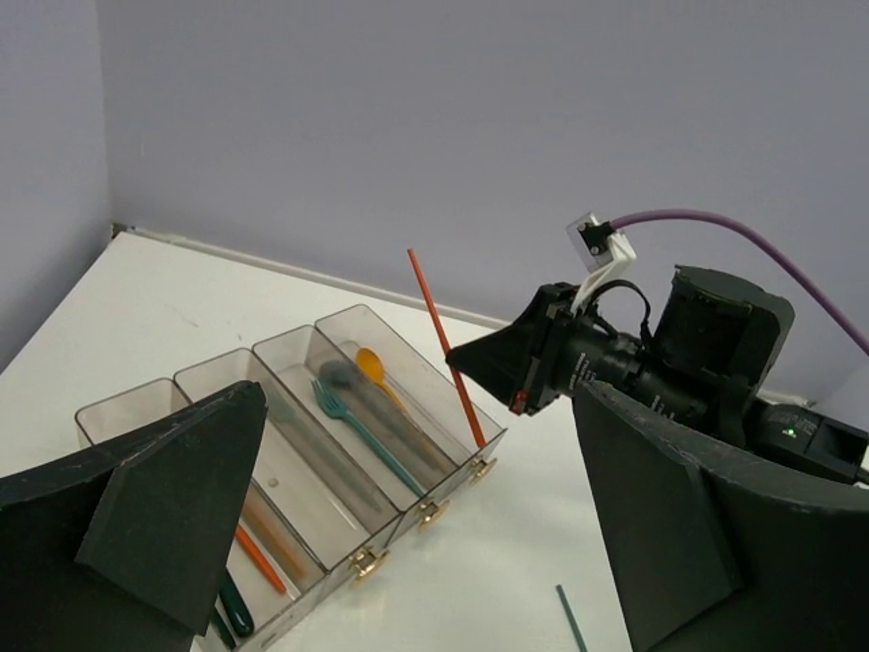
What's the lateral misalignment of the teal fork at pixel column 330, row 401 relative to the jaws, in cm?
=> Left by 10.9cm.
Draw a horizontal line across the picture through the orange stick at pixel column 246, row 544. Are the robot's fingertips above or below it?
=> Above.
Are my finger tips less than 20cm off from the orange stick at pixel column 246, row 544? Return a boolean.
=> False
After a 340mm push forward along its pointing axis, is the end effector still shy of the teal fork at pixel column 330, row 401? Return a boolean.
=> False
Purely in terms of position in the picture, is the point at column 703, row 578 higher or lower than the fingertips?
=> Lower.
